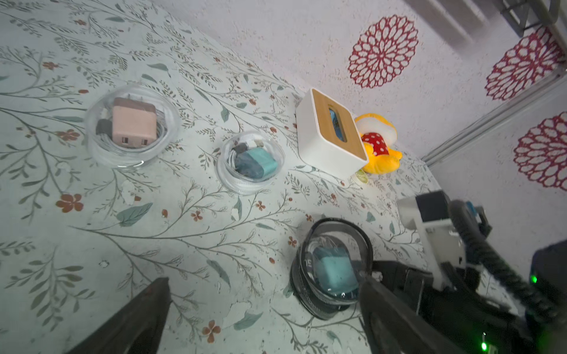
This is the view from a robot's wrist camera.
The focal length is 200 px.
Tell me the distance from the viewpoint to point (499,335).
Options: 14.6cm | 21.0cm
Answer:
14.6cm
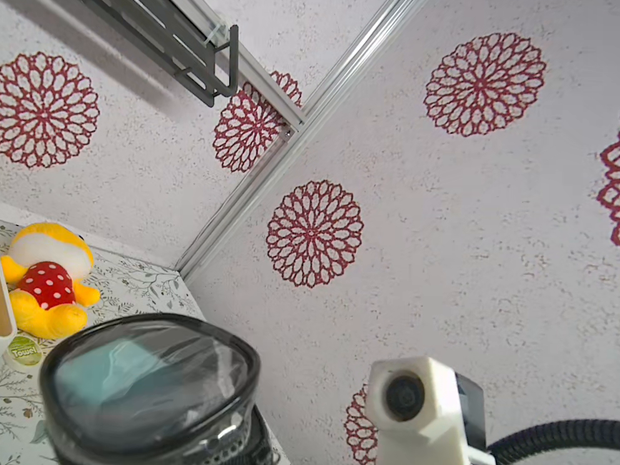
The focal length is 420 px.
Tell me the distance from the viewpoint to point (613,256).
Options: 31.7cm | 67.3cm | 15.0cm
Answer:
67.3cm
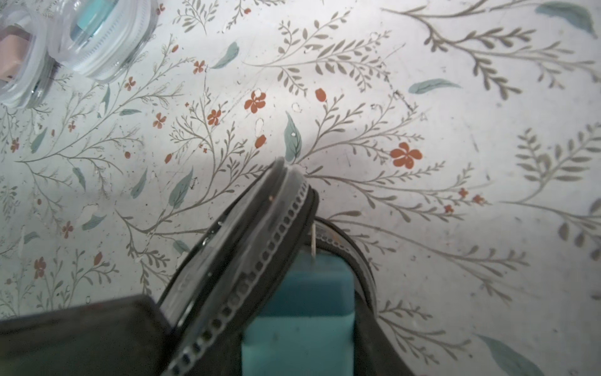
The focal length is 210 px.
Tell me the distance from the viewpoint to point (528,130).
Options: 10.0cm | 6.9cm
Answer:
10.0cm
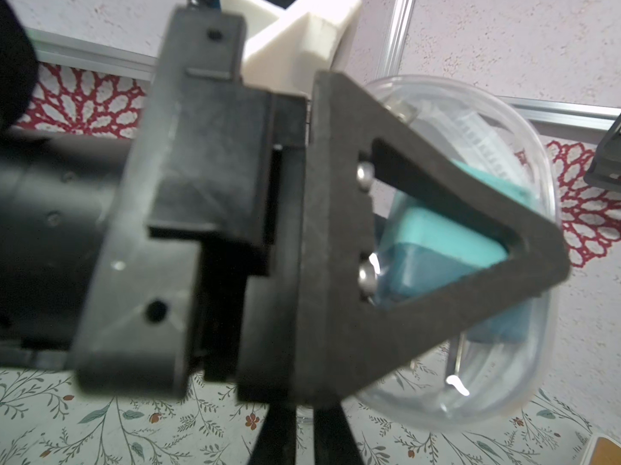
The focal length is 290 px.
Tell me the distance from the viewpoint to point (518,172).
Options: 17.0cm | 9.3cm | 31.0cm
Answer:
9.3cm
